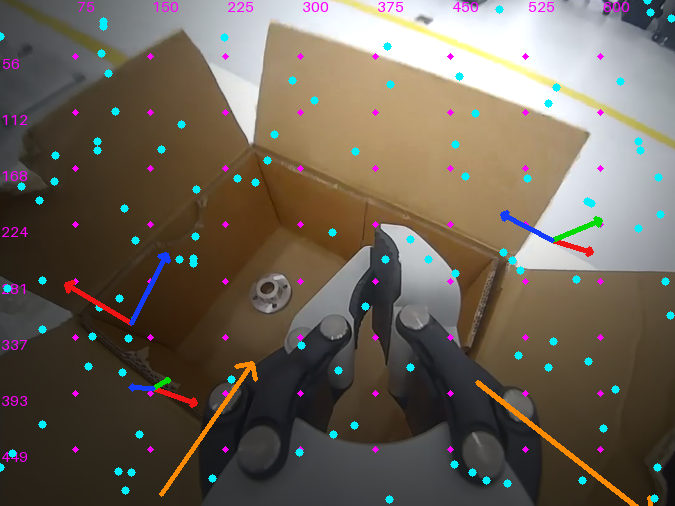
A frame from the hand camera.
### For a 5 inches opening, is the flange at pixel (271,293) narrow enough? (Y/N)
Y.

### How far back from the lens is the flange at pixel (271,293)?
15.4 inches.

